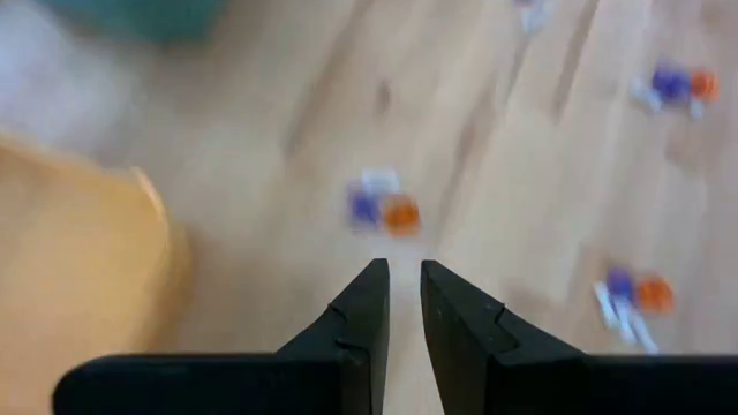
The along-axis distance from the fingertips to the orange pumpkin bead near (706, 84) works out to 217 millimeters.
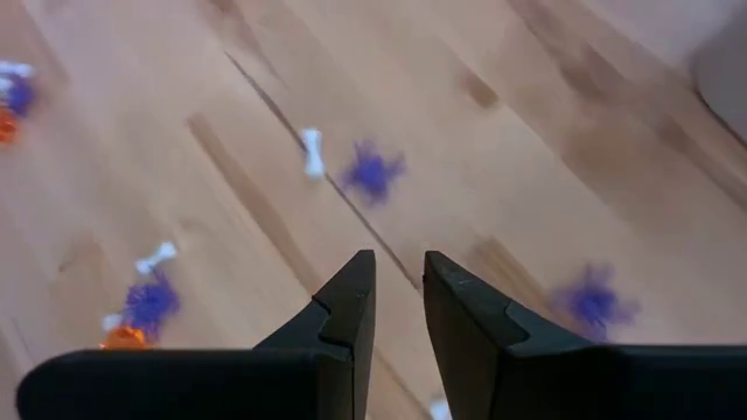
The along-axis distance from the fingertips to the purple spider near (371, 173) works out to 84 millimeters.
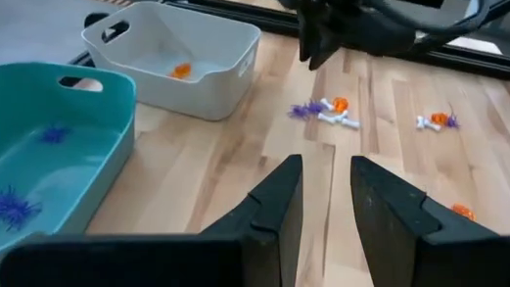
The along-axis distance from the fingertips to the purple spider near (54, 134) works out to 220 millimeters.
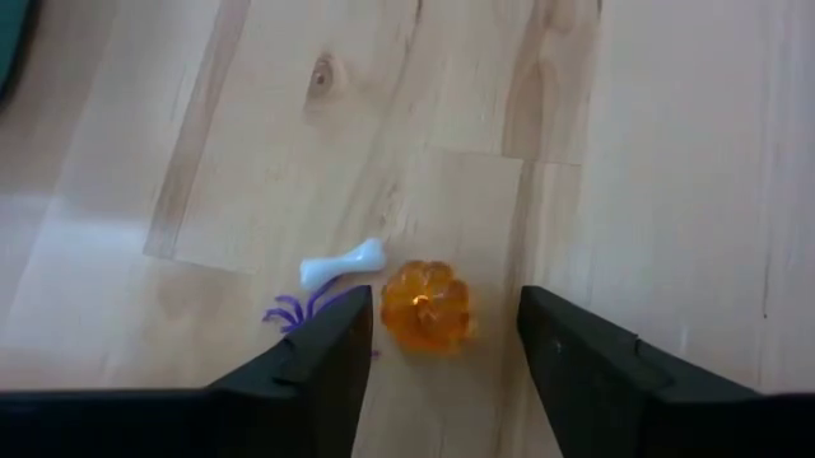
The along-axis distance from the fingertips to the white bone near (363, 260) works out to 8 millimeters.
